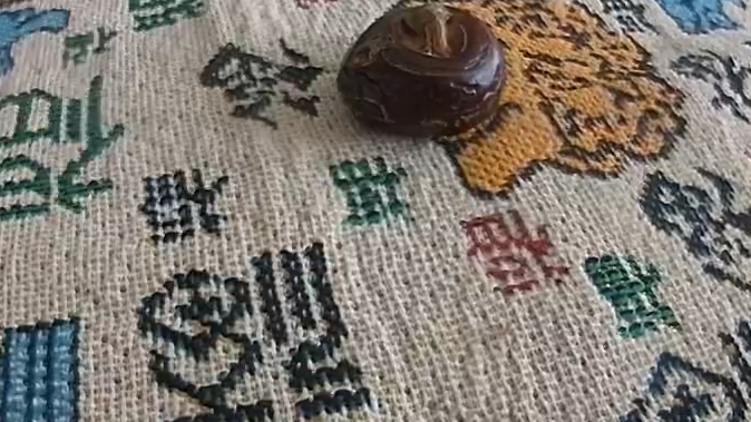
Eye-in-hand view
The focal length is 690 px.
### what depth is the dark brown fruit at (423,68) at
Answer in inches. Roughly is fine.
6

### check: width of the dark brown fruit at (423,68) < 1 in?
Nope.

